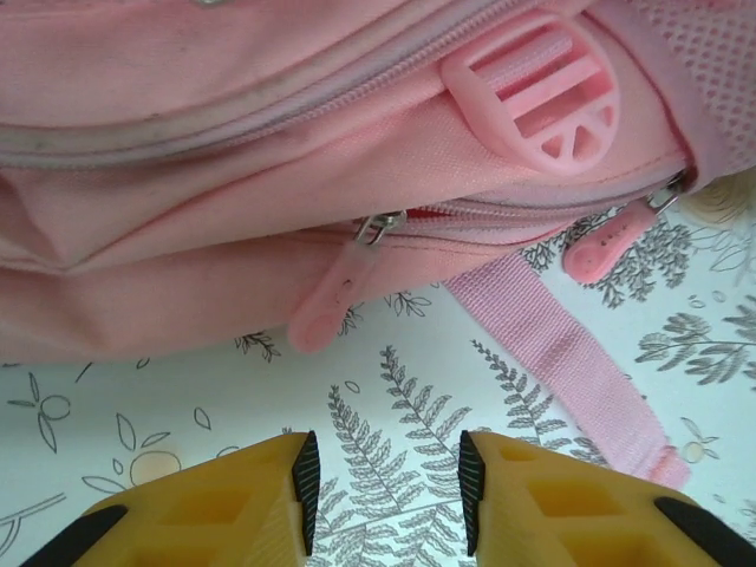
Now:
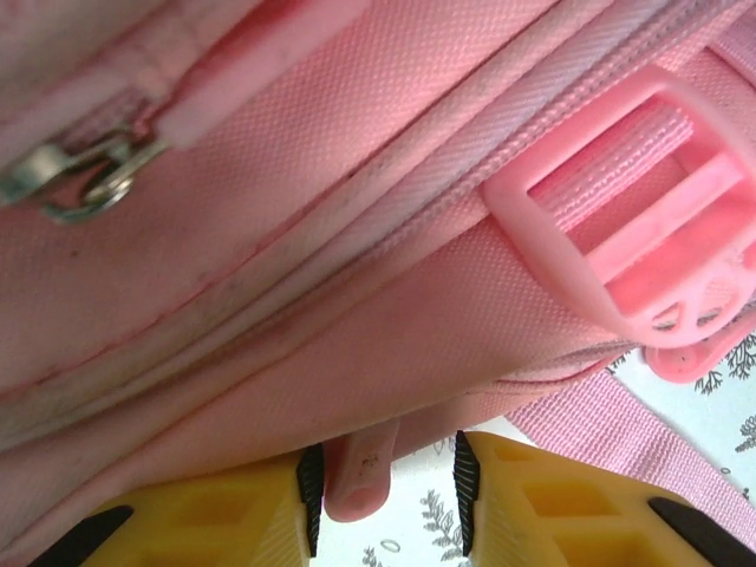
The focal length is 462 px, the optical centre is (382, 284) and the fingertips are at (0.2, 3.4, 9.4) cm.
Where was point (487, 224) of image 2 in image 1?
[441, 100]
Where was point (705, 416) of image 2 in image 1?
[611, 326]
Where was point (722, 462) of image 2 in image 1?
[624, 368]
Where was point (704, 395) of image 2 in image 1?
[610, 309]
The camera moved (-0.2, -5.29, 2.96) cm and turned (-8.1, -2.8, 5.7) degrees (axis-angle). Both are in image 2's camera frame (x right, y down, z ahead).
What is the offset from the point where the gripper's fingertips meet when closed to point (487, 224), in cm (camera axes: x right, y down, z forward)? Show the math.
Match in image 1: (441, 100)
Lens distortion: small
Without the rotation = (441, 100) rotated by (8.1, 2.8, -5.7) degrees = (446, 11)
Disparity in y = 11 - 224 = -213 px
Pixels from centre = 11 - 284 = -273 px
Depth = (focal length × move down - pixels from centre × move ahead) / disparity = (462 × (-5.29) - (-273) × 2.96) / (-213) = (-2443.98 - (-808.08)) / (-213) = -1635.9 / (-213) = 7.7 cm
Right of the camera = (x - centre x) × depth / focal length = (487 - 382) × 7.7 / 462 = 1.8 cm
Down from the camera = (y - centre y) × depth / focal length = (224 - 284) × 7.7 / 462 = -1.0 cm
Offset = (right, down, depth) - fingertips = (1.8, -1.0, 7.7) - (0.2, 3.4, 9.4) = (1.6, -4.4, -1.7) cm
Between the fingers? no
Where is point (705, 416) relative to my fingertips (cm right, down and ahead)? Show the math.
Match in image 1: (611, 326)
Lens distortion: small
Without the rotation = (611, 326) rotated by (8.1, 2.8, -5.7) degrees = (640, 236)
Disparity in y = 236 - 416 = -180 px
Pixels from centre = 236 - 284 = -48 px
Depth = (focal length × move down - pixels from centre × move ahead) / disparity = (462 × (-5.29) - (-48) × 2.96) / (-180) = (-2443.98 - (-142.08)) / (-180) = -2301.9 / (-180) = 12.8 cm
Right of the camera ≈ 9.1 cm
Down from the camera ≈ 3.7 cm
Offset = (right, down, depth) - fingertips = (9.1, 3.7, 12.8) - (0.2, 3.4, 9.4) = (8.9, 0.3, 3.4) cm
Between the fingers? no
